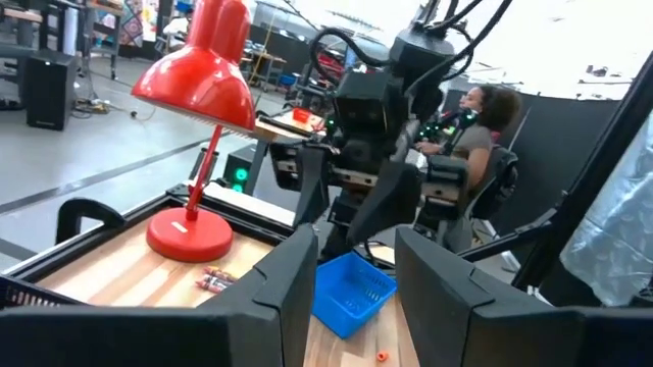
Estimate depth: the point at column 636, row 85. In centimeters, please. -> Roughly 51.8 centimeters.
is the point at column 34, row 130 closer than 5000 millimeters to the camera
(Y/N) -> Y.
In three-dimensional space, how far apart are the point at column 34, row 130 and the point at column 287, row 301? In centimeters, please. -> About 368.8 centimeters.
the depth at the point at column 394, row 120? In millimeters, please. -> Somewhere near 299 millimeters.
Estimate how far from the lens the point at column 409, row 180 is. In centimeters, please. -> I'd say 27.0 centimeters.
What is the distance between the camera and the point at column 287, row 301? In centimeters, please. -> The point at column 287, row 301 sits about 6.1 centimeters away.
